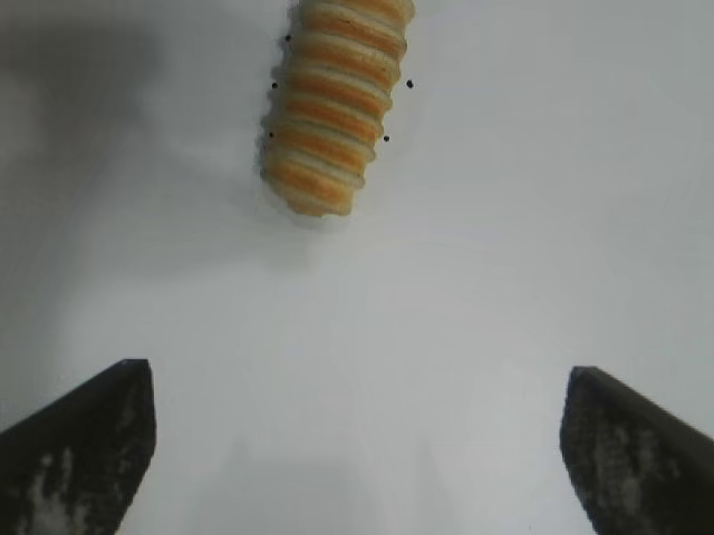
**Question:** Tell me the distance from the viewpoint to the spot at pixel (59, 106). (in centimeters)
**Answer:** about 29.6 cm

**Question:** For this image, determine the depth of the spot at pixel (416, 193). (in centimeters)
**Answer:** about 29.7 cm

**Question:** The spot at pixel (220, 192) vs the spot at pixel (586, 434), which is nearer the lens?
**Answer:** the spot at pixel (586, 434)

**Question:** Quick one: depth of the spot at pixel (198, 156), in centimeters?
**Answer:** about 29.6 cm

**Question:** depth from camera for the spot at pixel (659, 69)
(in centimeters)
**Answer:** about 30.0 cm

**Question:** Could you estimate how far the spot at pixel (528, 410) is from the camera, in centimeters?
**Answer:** about 29.3 cm

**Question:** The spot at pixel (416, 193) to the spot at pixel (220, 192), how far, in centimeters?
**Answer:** about 10.1 cm

